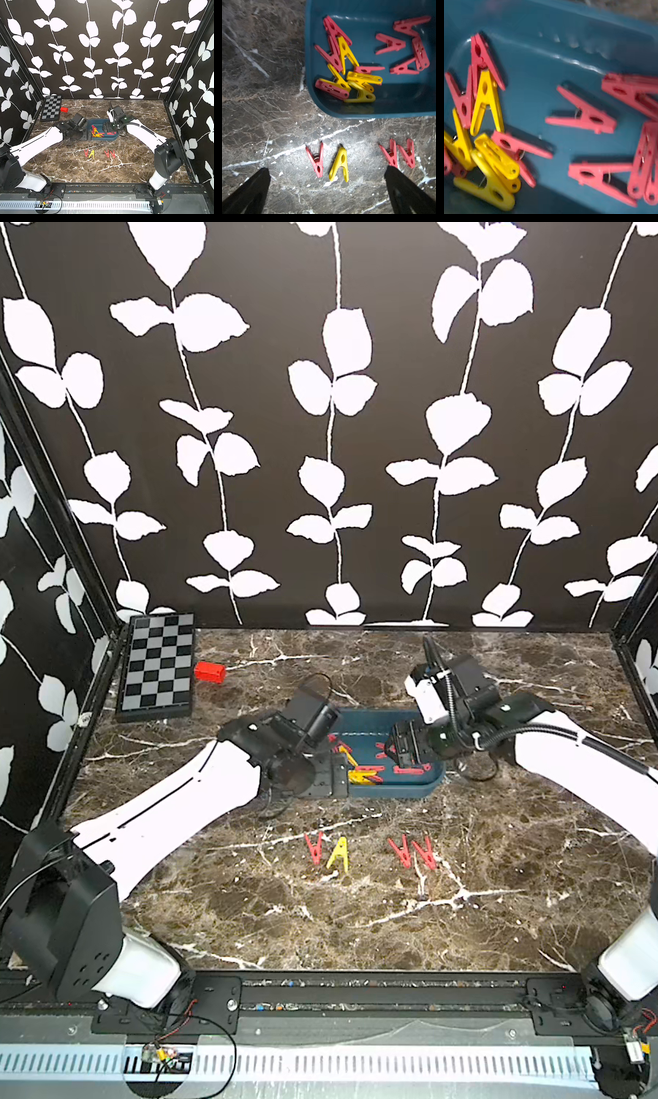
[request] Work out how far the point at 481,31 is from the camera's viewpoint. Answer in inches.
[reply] 10.1
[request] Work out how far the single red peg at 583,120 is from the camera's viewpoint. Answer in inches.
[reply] 8.7
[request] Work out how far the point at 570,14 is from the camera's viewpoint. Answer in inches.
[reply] 7.2
